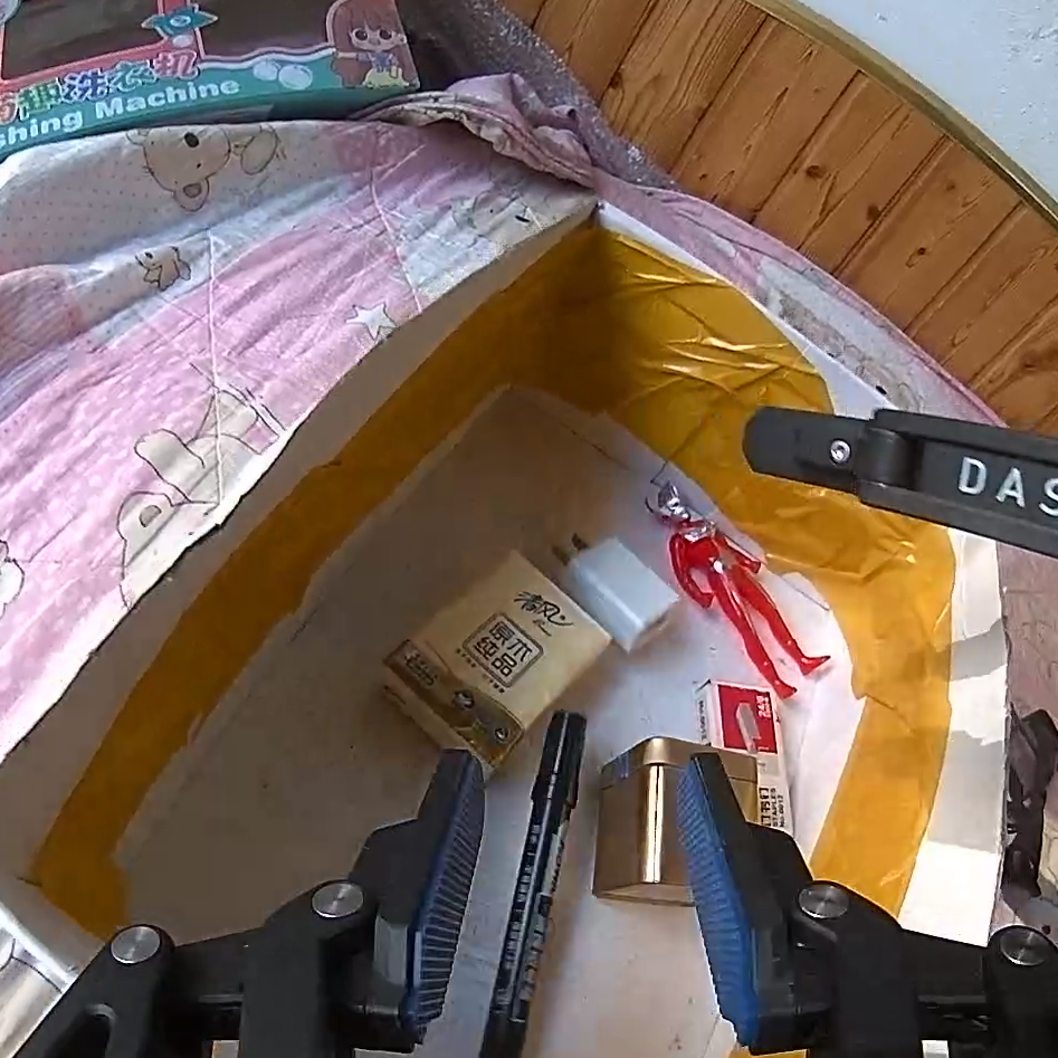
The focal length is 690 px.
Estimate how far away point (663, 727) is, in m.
0.288
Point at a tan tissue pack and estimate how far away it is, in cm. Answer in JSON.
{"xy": [496, 657], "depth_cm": 24.3}
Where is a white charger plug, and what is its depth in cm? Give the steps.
Position in the image: (619, 588)
Edge pixels: (580, 548), (656, 627)
Span in pixels = √((656 − 580)² + (627 − 548)²) = 110 px
Physical span ≈ 4.8 cm
Depth = focal length × physical span ÷ span in pixels = 690 × 4.8 ÷ 110 = 30.1 cm
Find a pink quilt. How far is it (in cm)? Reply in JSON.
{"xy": [54, 371], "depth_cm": 24.3}
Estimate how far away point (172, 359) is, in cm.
27.6
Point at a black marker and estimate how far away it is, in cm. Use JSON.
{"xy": [534, 886], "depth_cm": 22.8}
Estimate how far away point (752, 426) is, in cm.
17.6
